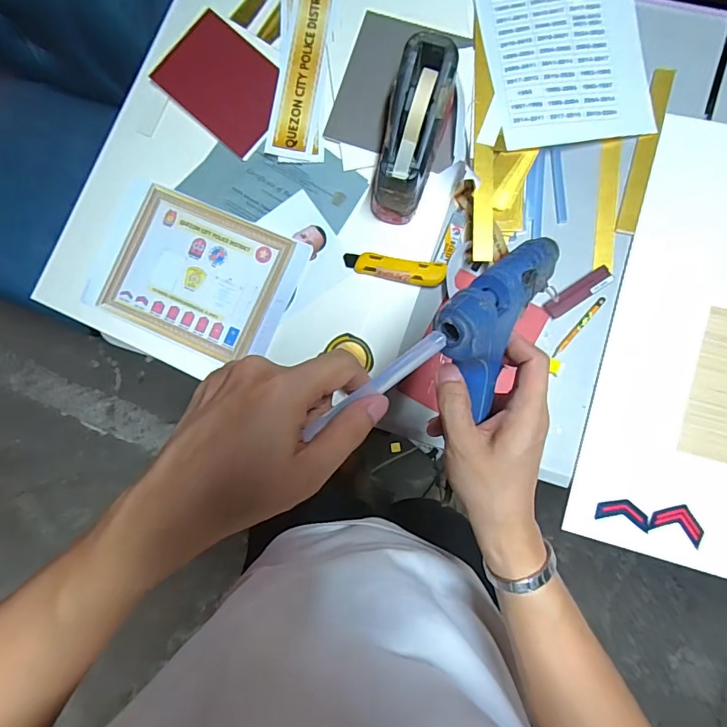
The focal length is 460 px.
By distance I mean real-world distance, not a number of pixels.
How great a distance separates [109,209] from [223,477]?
0.655 meters

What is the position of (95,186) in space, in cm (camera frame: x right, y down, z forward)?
(-41.8, -27.6, 71.7)

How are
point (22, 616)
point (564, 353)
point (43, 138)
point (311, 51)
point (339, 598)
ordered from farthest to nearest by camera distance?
point (43, 138) → point (311, 51) → point (564, 353) → point (339, 598) → point (22, 616)

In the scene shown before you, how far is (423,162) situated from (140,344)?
47.8 centimetres

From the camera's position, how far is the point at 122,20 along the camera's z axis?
0.723 m

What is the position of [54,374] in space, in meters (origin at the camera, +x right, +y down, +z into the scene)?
(-0.995, 0.035, 1.480)

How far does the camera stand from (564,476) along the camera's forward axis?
617mm

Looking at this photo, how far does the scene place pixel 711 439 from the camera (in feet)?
1.972

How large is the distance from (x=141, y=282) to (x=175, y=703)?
58.0 centimetres

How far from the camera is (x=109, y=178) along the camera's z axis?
713mm

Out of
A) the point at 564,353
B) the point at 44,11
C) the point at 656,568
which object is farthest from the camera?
the point at 656,568

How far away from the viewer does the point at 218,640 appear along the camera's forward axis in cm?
32.2

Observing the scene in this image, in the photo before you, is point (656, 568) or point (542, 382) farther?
point (656, 568)

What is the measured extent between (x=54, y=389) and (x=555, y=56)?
1566mm

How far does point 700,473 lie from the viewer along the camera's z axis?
597mm

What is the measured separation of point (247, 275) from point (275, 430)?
1.638ft

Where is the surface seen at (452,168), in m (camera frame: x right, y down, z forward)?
(0.126, -0.277, 0.653)

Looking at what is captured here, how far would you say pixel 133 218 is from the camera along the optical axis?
70.2cm

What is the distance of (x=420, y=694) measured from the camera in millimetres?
286

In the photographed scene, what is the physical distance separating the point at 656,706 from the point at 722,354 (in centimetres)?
116.0

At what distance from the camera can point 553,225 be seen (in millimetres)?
643

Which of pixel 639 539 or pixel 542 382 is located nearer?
pixel 542 382
